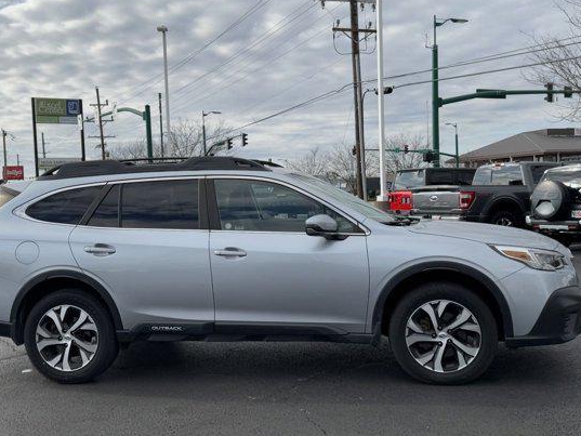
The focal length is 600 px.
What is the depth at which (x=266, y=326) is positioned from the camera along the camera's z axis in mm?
4481

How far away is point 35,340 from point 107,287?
2.46 feet

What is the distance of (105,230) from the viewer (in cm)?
471

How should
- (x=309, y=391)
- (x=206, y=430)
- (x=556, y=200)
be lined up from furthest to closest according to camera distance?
(x=556, y=200) → (x=309, y=391) → (x=206, y=430)

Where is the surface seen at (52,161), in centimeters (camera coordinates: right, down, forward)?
(-2077, -491, 5206)

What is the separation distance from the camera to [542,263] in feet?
14.4

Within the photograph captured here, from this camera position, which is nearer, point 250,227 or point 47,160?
point 250,227

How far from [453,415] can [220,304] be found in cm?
181

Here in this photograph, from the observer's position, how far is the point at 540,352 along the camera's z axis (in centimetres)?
538

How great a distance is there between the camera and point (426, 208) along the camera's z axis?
14.0 m

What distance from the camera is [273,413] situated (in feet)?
13.3

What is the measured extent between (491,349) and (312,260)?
4.74 feet

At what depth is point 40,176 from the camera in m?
5.02

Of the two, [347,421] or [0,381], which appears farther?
[0,381]

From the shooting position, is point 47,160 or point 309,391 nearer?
point 309,391

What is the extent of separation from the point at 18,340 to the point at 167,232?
1.50 metres

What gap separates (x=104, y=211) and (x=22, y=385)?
5.06ft

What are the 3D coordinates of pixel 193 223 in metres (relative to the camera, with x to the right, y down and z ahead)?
(-0.76, 0.04, 4.67)

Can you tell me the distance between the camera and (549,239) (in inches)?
191

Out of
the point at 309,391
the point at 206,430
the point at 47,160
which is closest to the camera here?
the point at 206,430

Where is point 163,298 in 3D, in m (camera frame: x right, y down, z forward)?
(-0.96, 0.61, 4.56)

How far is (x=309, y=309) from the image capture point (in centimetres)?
444

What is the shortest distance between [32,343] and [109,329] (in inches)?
25.1
